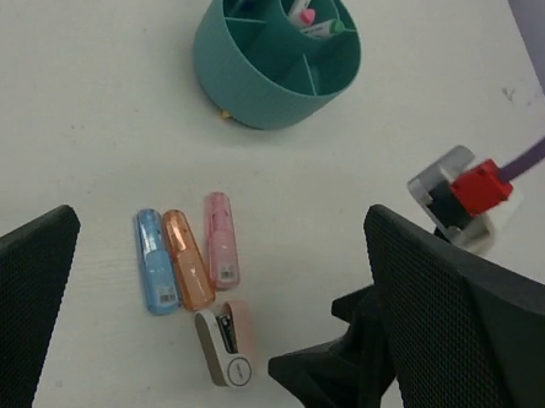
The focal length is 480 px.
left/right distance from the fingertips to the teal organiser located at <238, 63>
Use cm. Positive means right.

0.7

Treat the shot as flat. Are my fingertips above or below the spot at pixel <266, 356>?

above

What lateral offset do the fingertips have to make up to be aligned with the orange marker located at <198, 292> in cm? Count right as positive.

-2.7

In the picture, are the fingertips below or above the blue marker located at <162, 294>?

above

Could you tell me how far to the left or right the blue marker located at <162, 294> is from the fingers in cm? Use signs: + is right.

-5.4

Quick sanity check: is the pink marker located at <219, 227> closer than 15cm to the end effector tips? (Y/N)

N

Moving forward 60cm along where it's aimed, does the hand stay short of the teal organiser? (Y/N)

N

